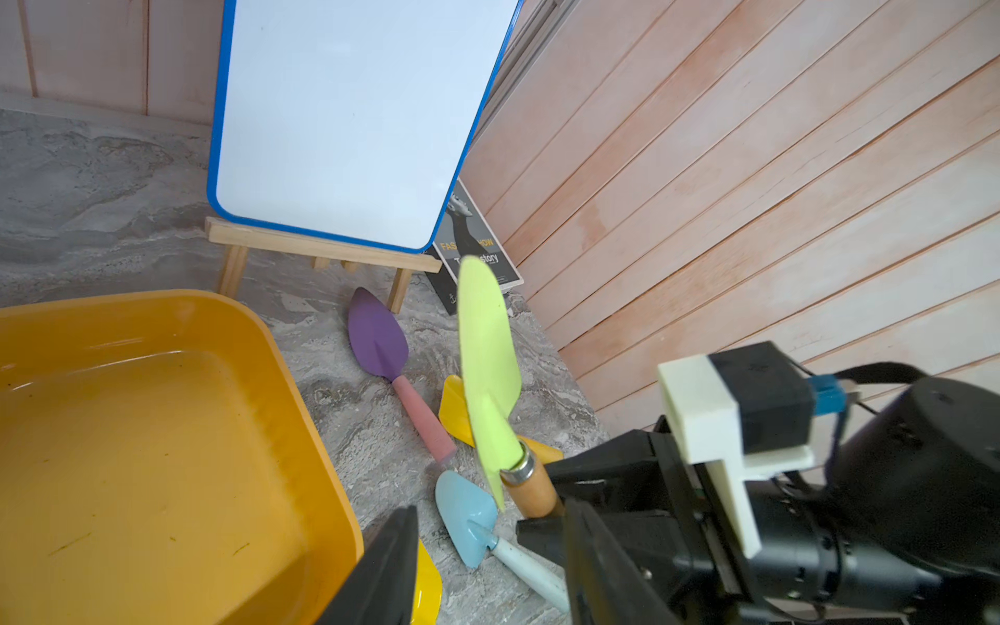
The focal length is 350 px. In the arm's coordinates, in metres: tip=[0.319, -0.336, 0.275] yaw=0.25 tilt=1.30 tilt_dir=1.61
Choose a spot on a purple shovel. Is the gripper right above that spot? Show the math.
Purple shovel: at (376, 335)
Spot straight below the gripper: (263, 611)
Gap right in the image ≈ 0.020 m
Gap up in the image ≈ 0.240 m
Image right, in the arm's axes = (cos(yaw), sin(yaw)) = (cos(0.25), sin(0.25)) = (0.969, 0.247)
Image up, in the arm's axes = (-sin(yaw), cos(yaw)) = (-0.247, 0.969)
Move = gap right * image right + gap up * image up = 0.020 * (0.969, 0.247) + 0.240 * (-0.247, 0.969) = (-0.040, 0.237) m
New position = tip + move = (0.319, -0.336) + (-0.040, 0.237) = (0.279, -0.099) m
Distance to move = sqrt((-0.040)^2 + 0.237^2) = 0.240 m
Lined up (within 0.02 m)? 0.240 >= 0.02, so no
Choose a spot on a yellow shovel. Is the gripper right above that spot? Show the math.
Yellow shovel: at (453, 413)
Spot straight below the gripper: (263, 611)
Gap right in the image ≈ 0.129 m
Gap up in the image ≈ 0.181 m
Image right, in the arm's axes = (cos(yaw), sin(yaw)) = (cos(0.25), sin(0.25)) = (0.969, 0.247)
Image up, in the arm's axes = (-sin(yaw), cos(yaw)) = (-0.247, 0.969)
Move = gap right * image right + gap up * image up = 0.129 * (0.969, 0.247) + 0.181 * (-0.247, 0.969) = (0.080, 0.207) m
New position = tip + move = (0.319, -0.336) + (0.080, 0.207) = (0.399, -0.129) m
Distance to move = sqrt(0.080^2 + 0.207^2) = 0.222 m
Lined up (within 0.02 m)? 0.222 >= 0.02, so no
